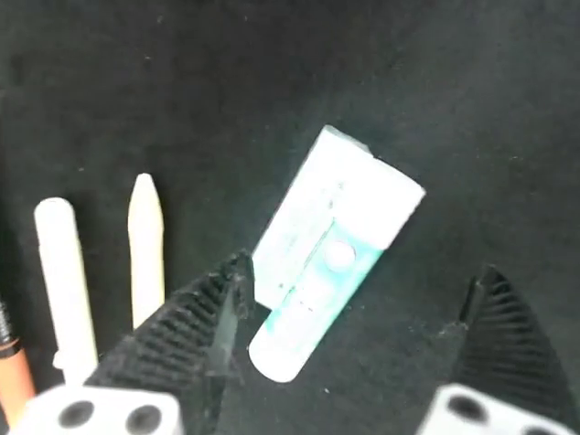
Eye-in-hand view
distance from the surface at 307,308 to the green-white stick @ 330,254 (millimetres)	21
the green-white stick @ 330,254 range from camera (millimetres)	131
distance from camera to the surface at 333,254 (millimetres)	131
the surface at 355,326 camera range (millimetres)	162
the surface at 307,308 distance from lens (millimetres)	137
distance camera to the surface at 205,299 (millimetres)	105
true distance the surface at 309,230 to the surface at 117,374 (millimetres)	70
